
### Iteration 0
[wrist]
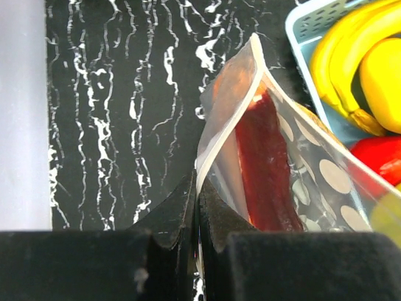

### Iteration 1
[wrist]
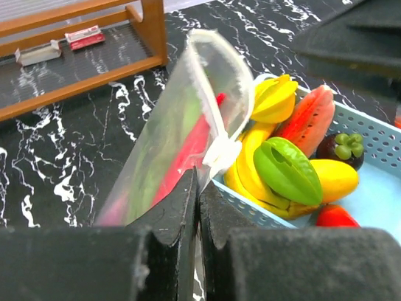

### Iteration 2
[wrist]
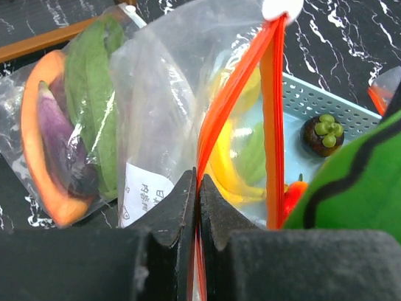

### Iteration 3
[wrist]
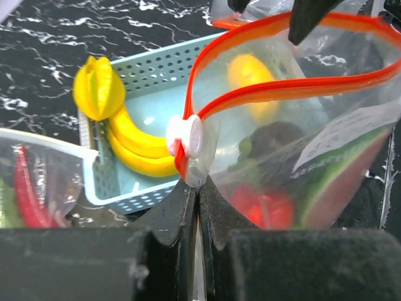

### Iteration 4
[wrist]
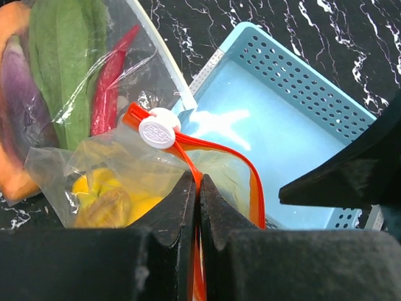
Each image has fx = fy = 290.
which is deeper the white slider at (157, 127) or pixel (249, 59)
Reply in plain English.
Pixel (249, 59) lies farther out.
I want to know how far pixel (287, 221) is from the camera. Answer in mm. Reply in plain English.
It's 418 mm away.
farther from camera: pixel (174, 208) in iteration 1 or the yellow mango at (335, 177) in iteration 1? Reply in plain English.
The more distant is the yellow mango at (335, 177) in iteration 1.
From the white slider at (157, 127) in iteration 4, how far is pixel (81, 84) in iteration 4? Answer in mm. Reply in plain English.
256 mm or so.
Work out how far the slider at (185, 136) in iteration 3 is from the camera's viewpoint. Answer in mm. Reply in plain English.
Roughly 107 mm from the viewpoint.
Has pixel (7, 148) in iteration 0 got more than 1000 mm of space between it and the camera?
No.
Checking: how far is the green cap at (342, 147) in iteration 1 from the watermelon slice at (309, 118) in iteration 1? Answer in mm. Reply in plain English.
Roughly 64 mm in a straight line.
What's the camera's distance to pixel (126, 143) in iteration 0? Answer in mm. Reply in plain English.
Around 423 mm.
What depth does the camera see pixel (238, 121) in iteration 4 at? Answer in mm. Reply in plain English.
The depth is 434 mm.
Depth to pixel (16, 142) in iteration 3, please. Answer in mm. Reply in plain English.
Close to 393 mm.
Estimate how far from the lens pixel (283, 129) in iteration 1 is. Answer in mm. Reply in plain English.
That's 414 mm.
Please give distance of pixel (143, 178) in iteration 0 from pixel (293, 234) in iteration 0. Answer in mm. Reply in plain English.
I get 401 mm.
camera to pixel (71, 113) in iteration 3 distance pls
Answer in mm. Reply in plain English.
It's roughly 481 mm from the lens.
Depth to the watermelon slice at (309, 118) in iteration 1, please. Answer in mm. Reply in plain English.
392 mm or so.
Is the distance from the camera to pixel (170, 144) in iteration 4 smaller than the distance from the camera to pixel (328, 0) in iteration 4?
Yes.
